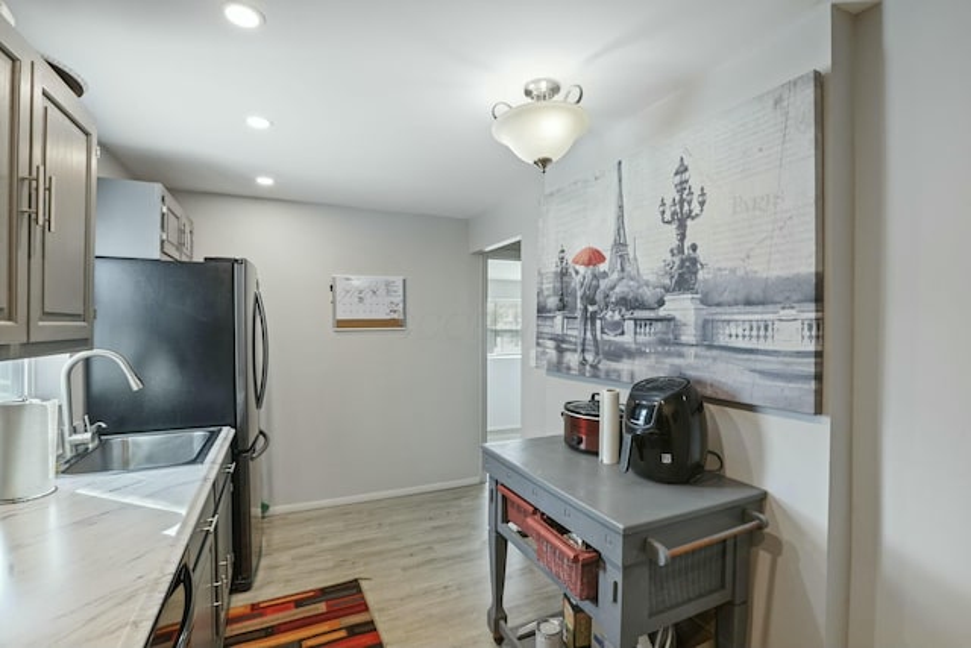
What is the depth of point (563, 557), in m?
1.439
